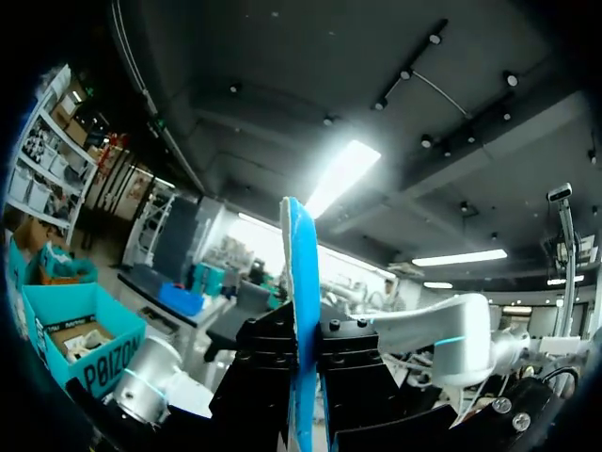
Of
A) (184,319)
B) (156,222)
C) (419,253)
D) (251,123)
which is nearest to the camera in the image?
(184,319)

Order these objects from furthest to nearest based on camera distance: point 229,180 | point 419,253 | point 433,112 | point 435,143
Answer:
point 229,180 → point 419,253 → point 435,143 → point 433,112

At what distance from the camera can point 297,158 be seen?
3348 mm

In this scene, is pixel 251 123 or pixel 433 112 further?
pixel 251 123

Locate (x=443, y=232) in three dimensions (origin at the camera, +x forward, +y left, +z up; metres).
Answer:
(3.327, -2.757, -0.015)

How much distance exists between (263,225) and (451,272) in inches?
220.83

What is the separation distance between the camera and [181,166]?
4.343 meters

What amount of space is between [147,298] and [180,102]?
3250 millimetres

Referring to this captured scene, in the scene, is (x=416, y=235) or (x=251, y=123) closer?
(x=251, y=123)

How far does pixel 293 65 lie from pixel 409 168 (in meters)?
2.047

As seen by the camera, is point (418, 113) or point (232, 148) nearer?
point (418, 113)

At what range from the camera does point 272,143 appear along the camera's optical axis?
320.7 centimetres

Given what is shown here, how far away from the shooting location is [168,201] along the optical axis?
370.8cm

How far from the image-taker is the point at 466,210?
2657 mm

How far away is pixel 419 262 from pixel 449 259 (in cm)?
80.7

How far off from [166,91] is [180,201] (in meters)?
2.291

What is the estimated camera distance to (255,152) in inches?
142.91

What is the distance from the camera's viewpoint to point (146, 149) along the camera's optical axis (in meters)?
3.083

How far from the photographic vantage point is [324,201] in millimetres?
2907

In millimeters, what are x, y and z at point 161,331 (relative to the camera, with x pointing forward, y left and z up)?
(1206, 1247, -863)

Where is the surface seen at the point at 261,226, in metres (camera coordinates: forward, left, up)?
(5.730, 1.330, 0.143)

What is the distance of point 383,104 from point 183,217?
234.7 cm

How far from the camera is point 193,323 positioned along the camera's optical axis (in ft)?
3.524
